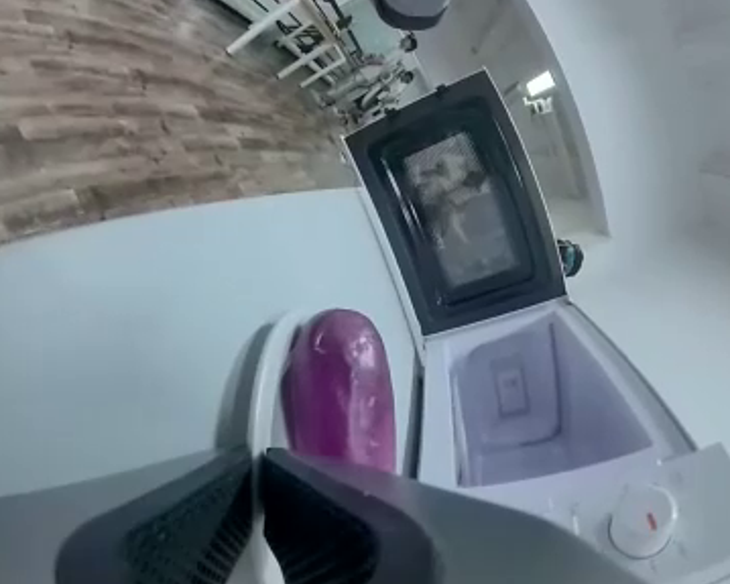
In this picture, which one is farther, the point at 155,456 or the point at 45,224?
the point at 45,224

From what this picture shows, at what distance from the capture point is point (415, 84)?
14.568ft

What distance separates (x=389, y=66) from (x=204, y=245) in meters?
5.399

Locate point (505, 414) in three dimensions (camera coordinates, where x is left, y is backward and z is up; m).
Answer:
(-0.275, -0.575, -0.225)

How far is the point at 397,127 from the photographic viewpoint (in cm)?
46.0

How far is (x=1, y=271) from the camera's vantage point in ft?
0.135

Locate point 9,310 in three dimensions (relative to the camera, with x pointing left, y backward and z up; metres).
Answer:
(0.084, -0.042, -0.004)

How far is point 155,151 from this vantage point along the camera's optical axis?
3.342 feet

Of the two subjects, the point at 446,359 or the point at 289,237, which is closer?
the point at 289,237

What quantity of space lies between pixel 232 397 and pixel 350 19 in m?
5.369

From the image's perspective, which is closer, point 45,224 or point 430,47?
point 45,224

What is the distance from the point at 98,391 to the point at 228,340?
67mm

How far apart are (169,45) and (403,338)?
211.3cm

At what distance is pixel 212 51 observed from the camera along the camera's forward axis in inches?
70.24

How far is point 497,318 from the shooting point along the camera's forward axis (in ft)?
1.660

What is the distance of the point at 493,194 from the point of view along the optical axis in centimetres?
46.8

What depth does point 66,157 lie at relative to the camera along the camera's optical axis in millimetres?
616
